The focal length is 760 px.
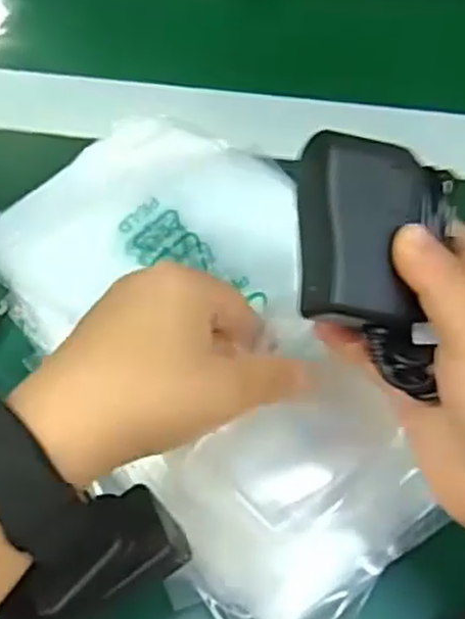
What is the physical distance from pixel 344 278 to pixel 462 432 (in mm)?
69

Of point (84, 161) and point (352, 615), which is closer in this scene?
point (352, 615)

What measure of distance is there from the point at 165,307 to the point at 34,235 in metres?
0.157

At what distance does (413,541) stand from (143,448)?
0.480 feet

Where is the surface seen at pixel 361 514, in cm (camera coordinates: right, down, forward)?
(5.7, 9.0, 34.4)

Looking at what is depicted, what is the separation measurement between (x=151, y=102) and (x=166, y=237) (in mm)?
118

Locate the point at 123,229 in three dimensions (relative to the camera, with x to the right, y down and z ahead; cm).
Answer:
(-5.9, -4.3, 40.2)

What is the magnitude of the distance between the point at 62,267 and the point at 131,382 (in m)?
0.148

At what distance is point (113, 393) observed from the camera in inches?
10.06

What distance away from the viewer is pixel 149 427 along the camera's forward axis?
0.867ft

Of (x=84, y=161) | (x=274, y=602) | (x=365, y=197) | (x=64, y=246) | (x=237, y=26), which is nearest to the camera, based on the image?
(x=365, y=197)

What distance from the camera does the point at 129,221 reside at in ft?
1.324

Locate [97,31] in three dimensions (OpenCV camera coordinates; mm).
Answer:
(-470, -971, 2577)

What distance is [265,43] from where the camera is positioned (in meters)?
0.639

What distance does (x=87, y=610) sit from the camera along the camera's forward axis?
270 mm

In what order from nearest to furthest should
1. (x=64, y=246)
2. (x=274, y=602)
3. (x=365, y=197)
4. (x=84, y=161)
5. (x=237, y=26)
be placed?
(x=365, y=197), (x=274, y=602), (x=64, y=246), (x=84, y=161), (x=237, y=26)

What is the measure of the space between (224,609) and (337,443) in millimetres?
87

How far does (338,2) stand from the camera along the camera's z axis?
2.041 ft

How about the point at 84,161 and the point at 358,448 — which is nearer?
the point at 358,448

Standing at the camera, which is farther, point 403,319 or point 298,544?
point 298,544

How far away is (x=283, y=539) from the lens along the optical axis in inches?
13.32

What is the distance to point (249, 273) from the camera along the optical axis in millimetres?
387

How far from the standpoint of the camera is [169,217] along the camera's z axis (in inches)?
15.89
